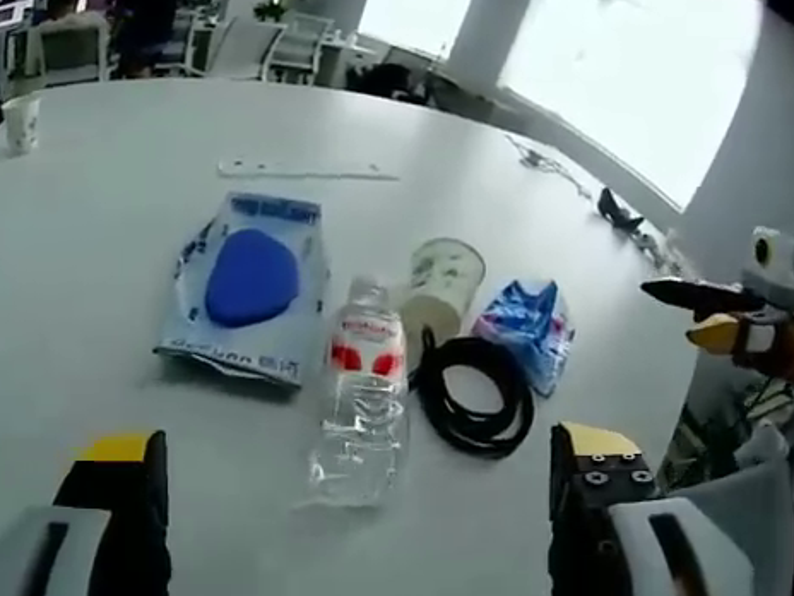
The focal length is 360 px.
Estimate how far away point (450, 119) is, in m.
1.197
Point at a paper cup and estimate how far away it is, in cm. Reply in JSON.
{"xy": [447, 268], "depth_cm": 30.5}
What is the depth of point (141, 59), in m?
1.641
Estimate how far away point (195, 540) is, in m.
0.148
